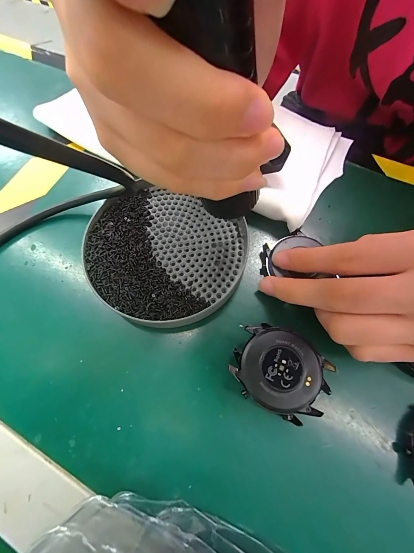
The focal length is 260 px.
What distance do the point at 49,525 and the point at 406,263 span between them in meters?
0.224

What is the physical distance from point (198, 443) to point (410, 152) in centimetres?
36.1

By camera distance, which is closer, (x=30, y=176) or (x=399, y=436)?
(x=399, y=436)

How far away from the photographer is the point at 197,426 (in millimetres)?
191

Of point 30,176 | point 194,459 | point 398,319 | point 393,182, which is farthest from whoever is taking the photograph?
point 30,176

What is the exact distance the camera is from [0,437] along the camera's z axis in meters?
0.153

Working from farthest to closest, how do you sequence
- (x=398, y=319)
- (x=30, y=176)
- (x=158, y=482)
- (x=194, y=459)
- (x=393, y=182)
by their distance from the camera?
(x=30, y=176), (x=393, y=182), (x=194, y=459), (x=158, y=482), (x=398, y=319)

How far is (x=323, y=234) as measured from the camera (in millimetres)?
195

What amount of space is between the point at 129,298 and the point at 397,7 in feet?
0.875

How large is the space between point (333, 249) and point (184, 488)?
15.8 centimetres

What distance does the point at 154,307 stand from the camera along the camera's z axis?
0.536ft

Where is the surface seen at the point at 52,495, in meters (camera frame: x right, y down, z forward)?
(-0.085, 0.119, 0.141)

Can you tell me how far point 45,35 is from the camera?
173.2cm

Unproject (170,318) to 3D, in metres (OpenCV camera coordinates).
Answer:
(-0.022, 0.026, 0.160)

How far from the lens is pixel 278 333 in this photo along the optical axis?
15.1cm

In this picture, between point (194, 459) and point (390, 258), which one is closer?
point (390, 258)

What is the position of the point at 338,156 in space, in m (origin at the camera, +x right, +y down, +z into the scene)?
(0.110, -0.100, 0.216)

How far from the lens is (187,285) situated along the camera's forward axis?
177 millimetres

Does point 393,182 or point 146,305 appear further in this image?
point 393,182

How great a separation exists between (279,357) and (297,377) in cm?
1.4

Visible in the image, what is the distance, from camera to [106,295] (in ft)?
0.544

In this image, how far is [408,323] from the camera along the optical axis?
122 mm

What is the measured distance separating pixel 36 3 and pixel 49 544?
2.736 meters
